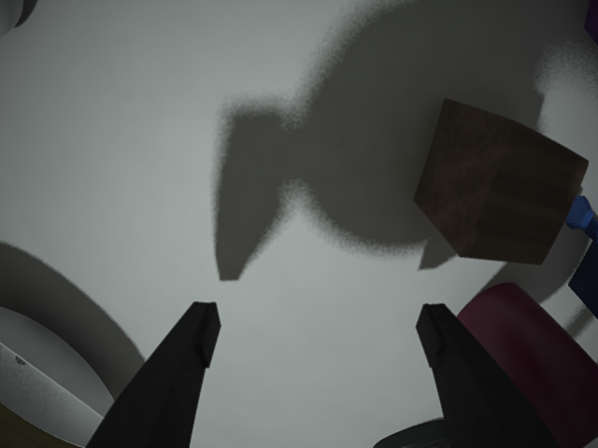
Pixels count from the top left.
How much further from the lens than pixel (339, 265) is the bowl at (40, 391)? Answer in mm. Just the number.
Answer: 39
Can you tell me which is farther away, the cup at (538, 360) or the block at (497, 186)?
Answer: cup
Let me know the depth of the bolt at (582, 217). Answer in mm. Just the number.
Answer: 98
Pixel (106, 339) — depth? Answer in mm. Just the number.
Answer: 139
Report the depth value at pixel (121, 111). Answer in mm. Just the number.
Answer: 84
